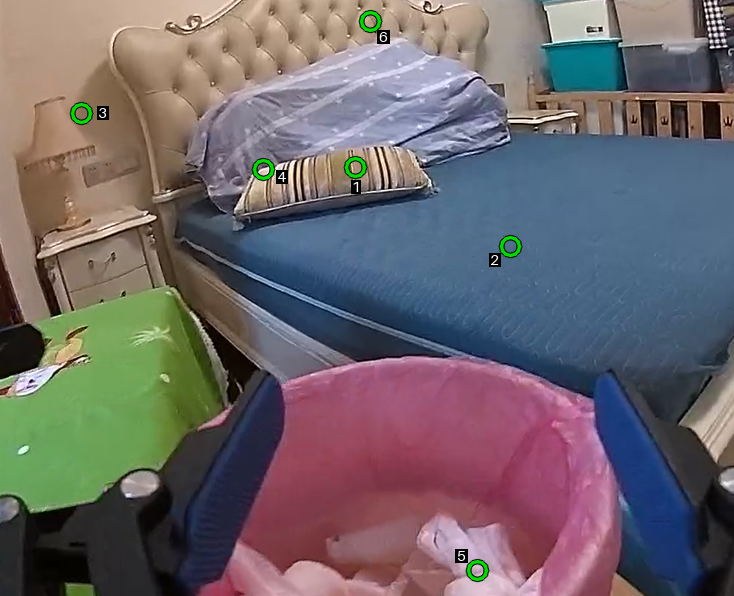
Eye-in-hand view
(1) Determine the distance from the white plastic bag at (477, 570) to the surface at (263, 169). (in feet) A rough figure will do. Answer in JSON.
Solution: {"value_ft": 5}
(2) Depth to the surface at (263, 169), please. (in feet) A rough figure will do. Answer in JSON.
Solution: {"value_ft": 5}
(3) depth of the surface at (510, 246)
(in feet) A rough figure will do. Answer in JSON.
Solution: {"value_ft": 3}
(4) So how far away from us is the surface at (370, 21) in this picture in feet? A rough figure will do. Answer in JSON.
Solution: {"value_ft": 8}
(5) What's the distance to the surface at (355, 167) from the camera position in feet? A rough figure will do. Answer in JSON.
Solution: {"value_ft": 5}
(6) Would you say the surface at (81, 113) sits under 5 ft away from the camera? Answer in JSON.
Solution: {"value": false}
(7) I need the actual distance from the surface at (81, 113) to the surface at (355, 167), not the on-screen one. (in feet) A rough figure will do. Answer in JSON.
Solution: {"value_ft": 4}
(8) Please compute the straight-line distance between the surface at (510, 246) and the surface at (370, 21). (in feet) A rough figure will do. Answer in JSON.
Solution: {"value_ft": 6}
